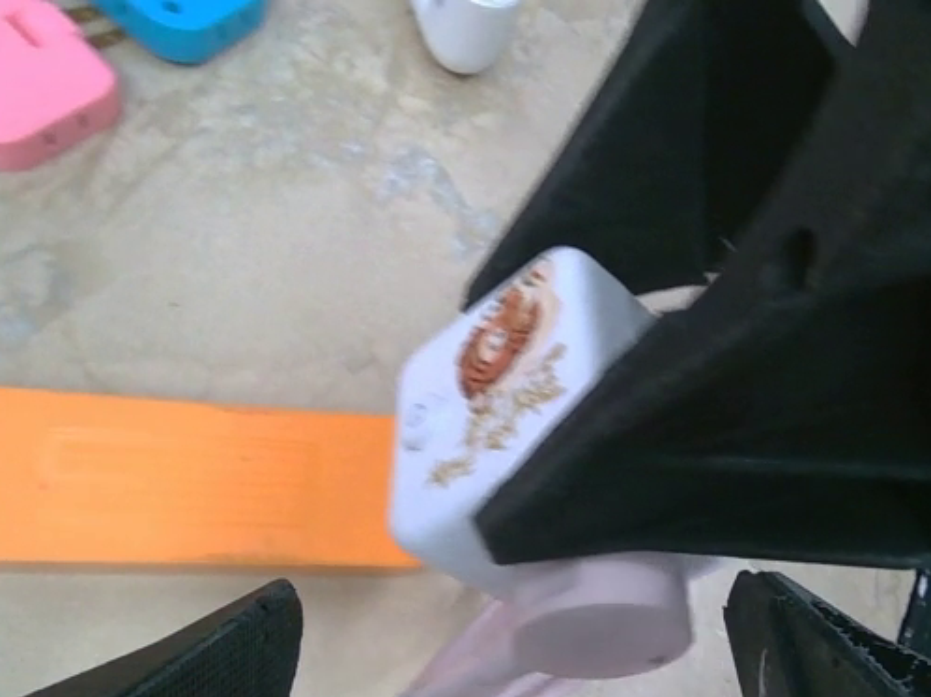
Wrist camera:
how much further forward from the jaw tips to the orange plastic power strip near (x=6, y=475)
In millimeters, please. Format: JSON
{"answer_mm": 63}
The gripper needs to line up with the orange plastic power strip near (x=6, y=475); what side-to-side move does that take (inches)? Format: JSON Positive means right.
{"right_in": -5.9}
